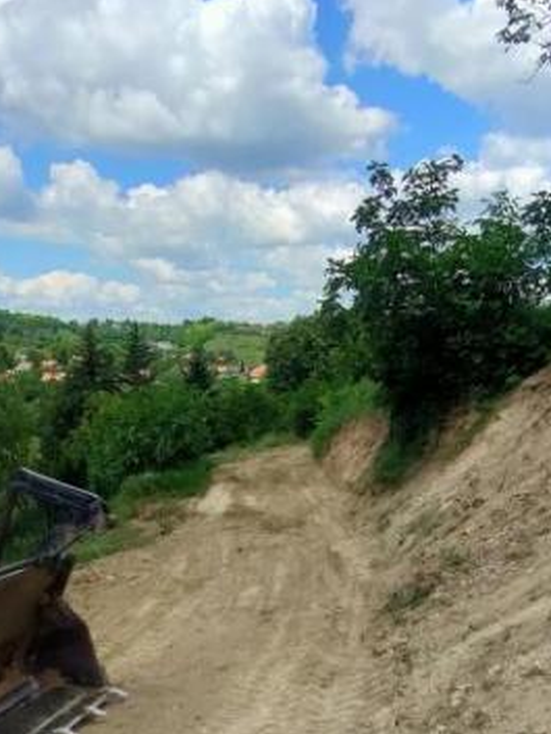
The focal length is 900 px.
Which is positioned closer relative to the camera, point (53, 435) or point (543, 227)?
point (543, 227)

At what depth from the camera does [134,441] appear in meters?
24.0

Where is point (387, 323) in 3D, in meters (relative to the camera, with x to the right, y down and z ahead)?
(1.74, -0.59, 14.48)

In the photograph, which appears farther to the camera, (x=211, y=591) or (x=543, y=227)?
(x=543, y=227)

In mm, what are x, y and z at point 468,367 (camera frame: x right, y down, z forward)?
(2940, 85, 14104)

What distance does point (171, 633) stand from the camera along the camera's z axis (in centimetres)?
909

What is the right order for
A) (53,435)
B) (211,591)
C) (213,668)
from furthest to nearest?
(53,435) → (211,591) → (213,668)

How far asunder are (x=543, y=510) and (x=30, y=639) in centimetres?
489

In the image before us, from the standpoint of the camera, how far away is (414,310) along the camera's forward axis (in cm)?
1430

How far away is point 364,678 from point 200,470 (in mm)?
14777

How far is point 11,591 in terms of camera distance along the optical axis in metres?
5.62

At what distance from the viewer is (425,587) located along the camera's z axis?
8571 mm

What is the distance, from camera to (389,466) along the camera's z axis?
15659 millimetres

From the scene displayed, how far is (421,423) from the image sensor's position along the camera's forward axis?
1516 cm

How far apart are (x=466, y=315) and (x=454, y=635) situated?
7.82 metres

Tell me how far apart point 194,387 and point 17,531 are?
586 inches

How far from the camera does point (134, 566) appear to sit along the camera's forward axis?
1314cm

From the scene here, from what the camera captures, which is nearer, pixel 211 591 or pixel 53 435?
pixel 211 591

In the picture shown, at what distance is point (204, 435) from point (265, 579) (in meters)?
14.1

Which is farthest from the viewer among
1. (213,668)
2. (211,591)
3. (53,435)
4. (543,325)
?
(53,435)

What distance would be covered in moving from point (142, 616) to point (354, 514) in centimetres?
628

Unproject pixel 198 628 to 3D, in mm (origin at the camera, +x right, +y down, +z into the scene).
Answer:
(-821, 2811, 9213)

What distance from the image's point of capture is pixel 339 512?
16.2 meters
